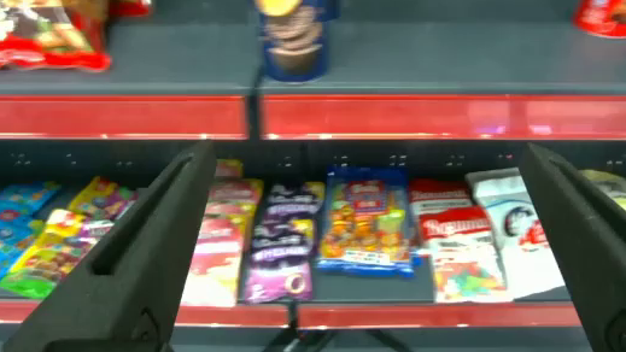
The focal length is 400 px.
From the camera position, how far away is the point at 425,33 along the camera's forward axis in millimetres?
431

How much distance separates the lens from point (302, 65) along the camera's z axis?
34.8 centimetres

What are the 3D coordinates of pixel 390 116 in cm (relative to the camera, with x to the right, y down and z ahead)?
(6.8, -5.3, 34.9)

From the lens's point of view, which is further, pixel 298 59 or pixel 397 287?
pixel 397 287

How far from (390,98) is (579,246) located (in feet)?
0.876

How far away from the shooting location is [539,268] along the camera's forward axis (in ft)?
2.112

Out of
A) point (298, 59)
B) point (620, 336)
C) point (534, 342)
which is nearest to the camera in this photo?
point (620, 336)

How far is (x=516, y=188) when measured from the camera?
71.8cm

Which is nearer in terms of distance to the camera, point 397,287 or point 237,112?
point 237,112

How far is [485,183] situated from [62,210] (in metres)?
0.800

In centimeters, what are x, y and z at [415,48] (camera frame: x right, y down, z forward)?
(10.6, -13.3, 40.5)

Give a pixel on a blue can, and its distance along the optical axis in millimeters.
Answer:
(293, 10), 316 millimeters

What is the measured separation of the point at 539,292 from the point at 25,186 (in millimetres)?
1001

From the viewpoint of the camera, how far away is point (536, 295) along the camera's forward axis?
63.5cm

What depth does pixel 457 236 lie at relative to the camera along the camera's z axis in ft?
2.197

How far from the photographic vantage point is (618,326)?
0.263 feet

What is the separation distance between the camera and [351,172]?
778 millimetres

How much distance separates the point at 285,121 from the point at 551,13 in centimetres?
35.8
